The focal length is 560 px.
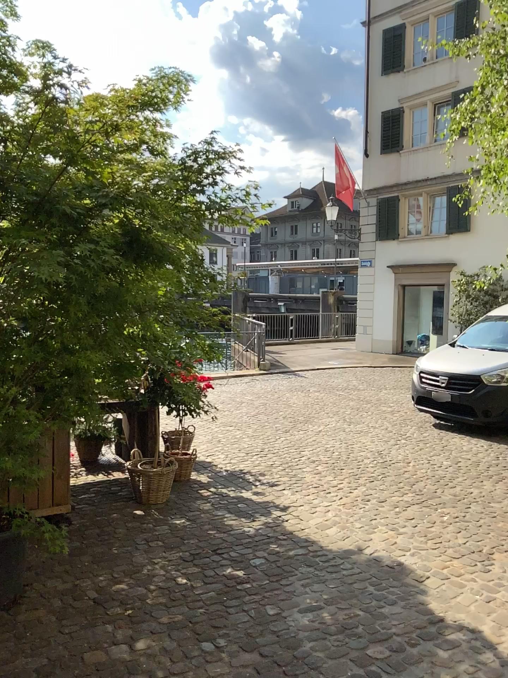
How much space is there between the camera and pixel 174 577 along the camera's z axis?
3.25 metres

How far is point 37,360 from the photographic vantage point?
2.90 metres

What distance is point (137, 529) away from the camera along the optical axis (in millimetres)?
3973

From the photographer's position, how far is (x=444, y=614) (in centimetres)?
288

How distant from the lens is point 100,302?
2986 mm

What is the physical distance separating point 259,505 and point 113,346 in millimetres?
2047

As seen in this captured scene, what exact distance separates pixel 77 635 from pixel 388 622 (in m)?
1.51

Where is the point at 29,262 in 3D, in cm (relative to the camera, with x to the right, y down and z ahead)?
(-96, -32, 239)

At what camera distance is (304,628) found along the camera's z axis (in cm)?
273

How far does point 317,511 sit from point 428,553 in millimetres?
1001

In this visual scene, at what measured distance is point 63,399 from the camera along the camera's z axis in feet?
10.2

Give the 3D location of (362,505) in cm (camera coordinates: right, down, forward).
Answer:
(85, 134, 446)

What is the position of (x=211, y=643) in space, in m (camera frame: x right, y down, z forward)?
(-0.20, 1.41, 2.59)

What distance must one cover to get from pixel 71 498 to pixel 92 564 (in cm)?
138

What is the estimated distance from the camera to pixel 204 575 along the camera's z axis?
3.29 m

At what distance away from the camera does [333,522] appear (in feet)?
13.6
